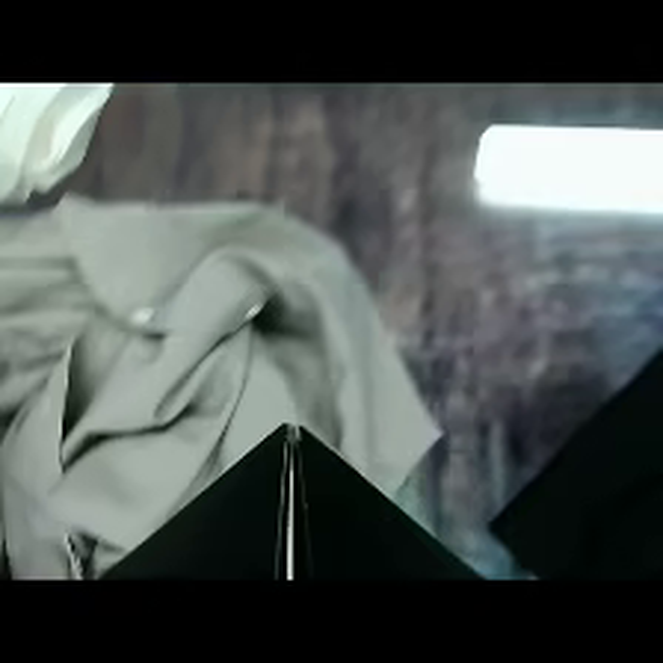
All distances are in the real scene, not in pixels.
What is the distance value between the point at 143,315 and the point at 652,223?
0.306 m

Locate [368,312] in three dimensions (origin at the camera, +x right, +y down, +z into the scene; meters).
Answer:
(0.051, -0.035, 0.425)

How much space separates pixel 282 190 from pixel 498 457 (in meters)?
0.219

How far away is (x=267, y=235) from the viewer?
442 mm

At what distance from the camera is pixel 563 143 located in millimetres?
398

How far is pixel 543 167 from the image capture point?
40.1 cm

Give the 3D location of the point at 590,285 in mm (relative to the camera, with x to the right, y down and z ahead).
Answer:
(173, -47, 387)

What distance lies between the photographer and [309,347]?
1.381 feet

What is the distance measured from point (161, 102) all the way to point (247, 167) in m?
0.088

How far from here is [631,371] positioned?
1.235 ft

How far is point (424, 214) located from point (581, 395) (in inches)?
5.59

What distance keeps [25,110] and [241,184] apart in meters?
0.167

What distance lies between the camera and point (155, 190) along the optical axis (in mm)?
484

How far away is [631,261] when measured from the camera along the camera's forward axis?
15.00 inches

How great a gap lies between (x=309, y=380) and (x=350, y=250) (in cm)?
8.8

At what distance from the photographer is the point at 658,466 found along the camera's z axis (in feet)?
1.206

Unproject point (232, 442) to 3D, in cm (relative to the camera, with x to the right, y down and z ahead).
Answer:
(-3.4, 4.6, 41.7)

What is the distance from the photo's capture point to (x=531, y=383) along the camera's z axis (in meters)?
0.393
